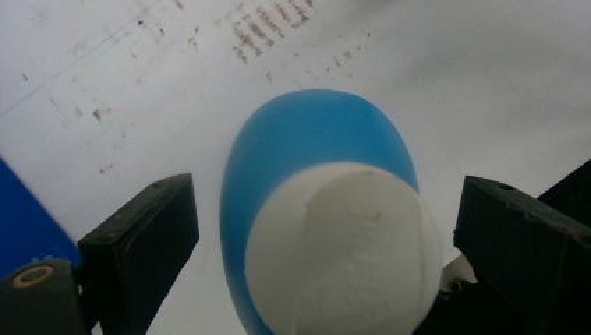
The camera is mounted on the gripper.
**How far off is the white cap at (344, 251) from whoever took this picture?**
about 4.1 centimetres

**Find the distance between point (453, 186) and the camera.**
about 24.3 centimetres

**Looking at this photo, what's the depth of point (229, 55)?**
about 22.9 centimetres

**Please report the distance between the lens and point (24, 198).**
about 22.1 centimetres

